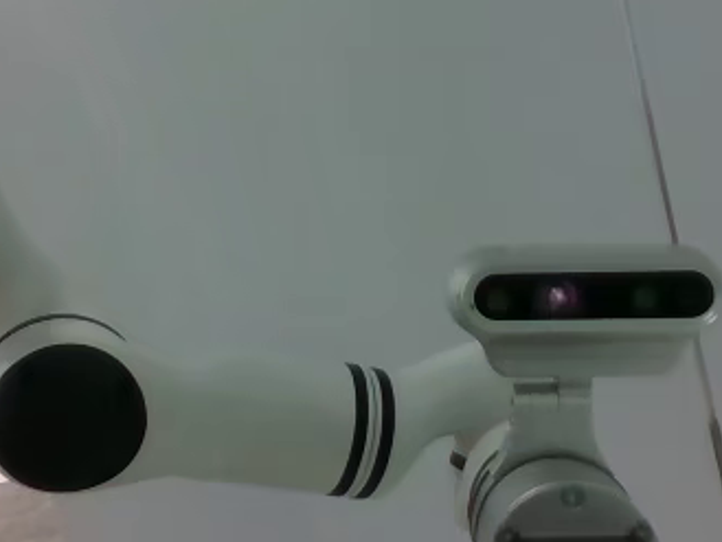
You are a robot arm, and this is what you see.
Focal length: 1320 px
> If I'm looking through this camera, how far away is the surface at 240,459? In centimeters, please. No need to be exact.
around 54cm
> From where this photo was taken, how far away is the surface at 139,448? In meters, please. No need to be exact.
around 0.51m
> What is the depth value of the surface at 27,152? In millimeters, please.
around 801mm
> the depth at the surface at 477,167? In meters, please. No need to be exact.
around 0.78m
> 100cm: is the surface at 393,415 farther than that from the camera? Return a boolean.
false
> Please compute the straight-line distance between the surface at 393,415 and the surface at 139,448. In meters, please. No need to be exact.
around 0.12m
